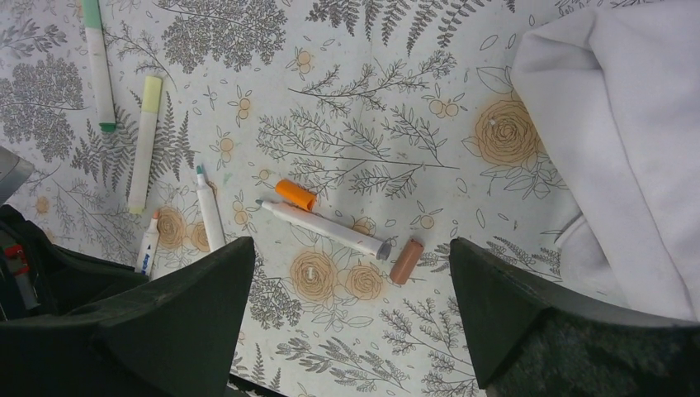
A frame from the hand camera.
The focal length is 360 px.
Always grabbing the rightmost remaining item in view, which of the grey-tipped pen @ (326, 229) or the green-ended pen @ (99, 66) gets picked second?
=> the green-ended pen
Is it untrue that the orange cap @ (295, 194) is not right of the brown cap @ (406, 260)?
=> no
